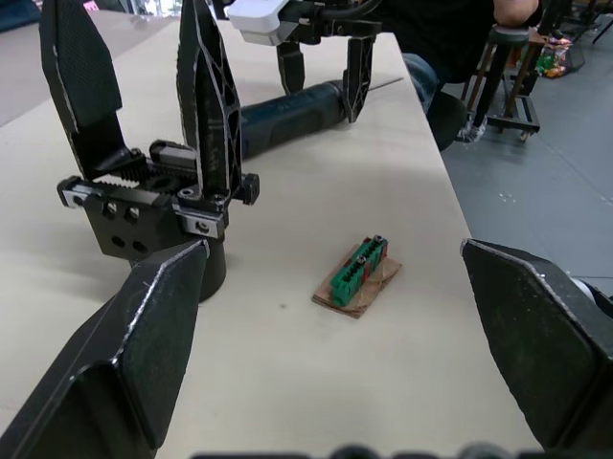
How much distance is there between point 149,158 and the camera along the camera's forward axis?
183 millimetres

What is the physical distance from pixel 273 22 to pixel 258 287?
0.185 m

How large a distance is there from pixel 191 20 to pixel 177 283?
91 millimetres

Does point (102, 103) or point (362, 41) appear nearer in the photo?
point (102, 103)

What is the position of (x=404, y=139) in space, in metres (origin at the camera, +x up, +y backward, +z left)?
(0.078, -0.345, -0.090)

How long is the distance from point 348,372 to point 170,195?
11.0 cm

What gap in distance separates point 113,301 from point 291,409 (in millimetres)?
107

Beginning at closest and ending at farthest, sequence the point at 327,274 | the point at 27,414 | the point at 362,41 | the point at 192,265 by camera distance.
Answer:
the point at 27,414 → the point at 192,265 → the point at 327,274 → the point at 362,41

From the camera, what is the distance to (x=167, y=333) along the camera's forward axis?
74 millimetres

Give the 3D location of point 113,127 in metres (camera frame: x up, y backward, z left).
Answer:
(0.043, -0.168, 0.085)

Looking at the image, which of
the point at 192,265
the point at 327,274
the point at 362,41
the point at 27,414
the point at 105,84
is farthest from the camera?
the point at 362,41

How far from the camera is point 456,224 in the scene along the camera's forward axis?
0.825ft

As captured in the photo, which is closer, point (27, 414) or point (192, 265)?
point (27, 414)

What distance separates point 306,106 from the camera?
31.6 cm

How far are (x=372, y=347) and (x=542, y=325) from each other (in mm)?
114

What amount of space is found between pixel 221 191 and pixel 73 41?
75 mm

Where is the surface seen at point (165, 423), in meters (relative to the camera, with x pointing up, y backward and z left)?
(-0.038, -0.071, 0.027)

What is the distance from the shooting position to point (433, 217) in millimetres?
256

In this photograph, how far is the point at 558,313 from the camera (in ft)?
0.216

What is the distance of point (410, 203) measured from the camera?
26.8cm

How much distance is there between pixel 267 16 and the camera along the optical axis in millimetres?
257

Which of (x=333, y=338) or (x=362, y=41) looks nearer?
(x=333, y=338)

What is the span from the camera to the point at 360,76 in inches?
12.65
